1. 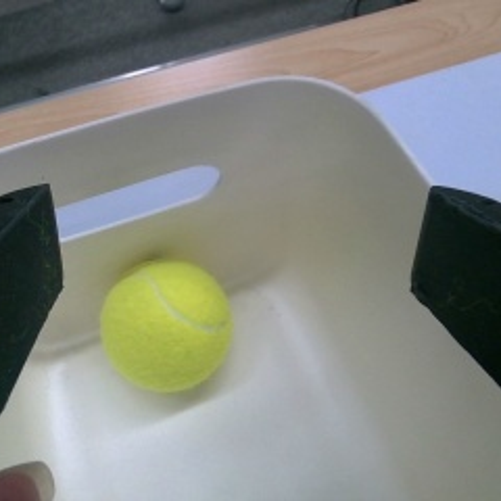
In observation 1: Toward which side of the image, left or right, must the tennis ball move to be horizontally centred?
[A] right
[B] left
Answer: A
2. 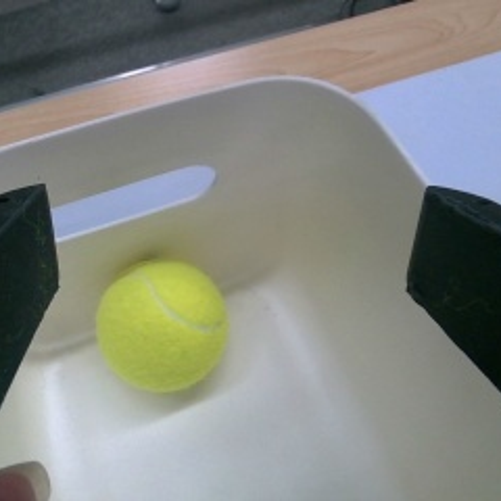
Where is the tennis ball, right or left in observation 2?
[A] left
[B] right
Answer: A
